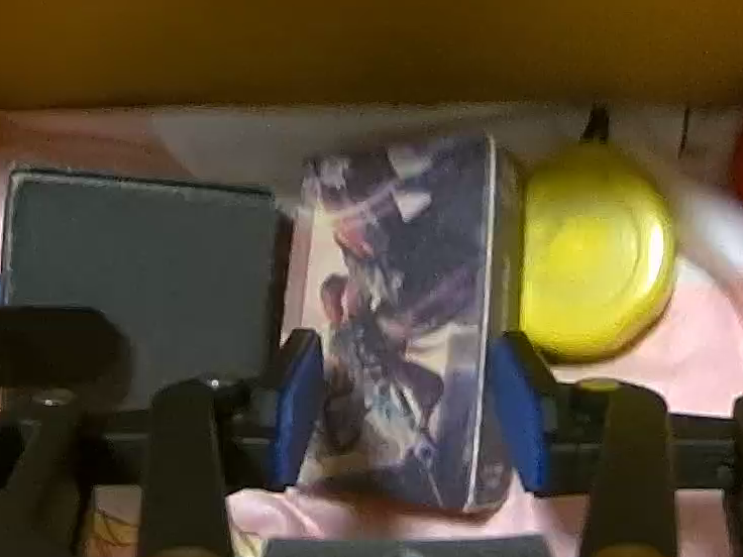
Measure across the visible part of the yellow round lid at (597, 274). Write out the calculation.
True size ≈ 5.4 cm
Endpoints: (594, 358), (602, 142)
Apparent size = √((602 − 594)² + (358 − 142)²) = 216 px
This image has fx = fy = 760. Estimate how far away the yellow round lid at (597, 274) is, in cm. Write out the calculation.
Depth = focal length × true size / apparent size = 760 × 5.4 / 216 = 19.0 cm
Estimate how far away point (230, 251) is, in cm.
17.7
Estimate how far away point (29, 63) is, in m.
0.207
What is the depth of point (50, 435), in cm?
7.8
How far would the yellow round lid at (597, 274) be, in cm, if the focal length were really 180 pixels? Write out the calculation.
Depth = focal length × true size / apparent size = 180 × 5.4 / 216 = 4.5 cm
